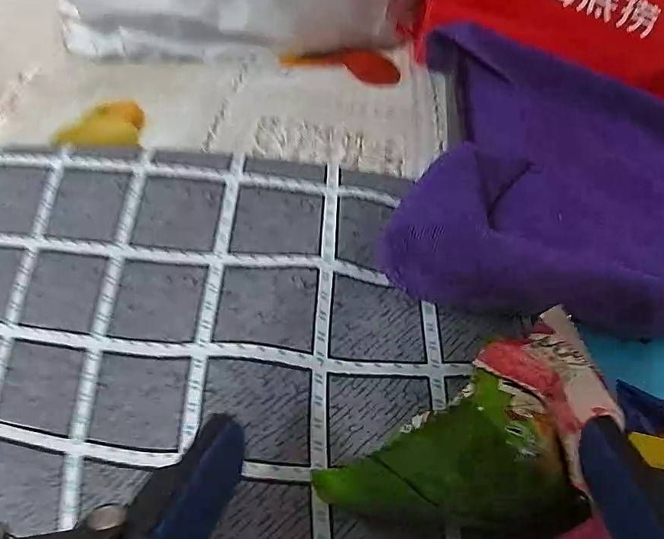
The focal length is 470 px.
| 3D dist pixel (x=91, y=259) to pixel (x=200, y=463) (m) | 0.12 |
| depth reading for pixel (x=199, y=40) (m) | 0.27 |
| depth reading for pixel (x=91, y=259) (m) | 0.17 |
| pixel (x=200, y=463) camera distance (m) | 0.09 |
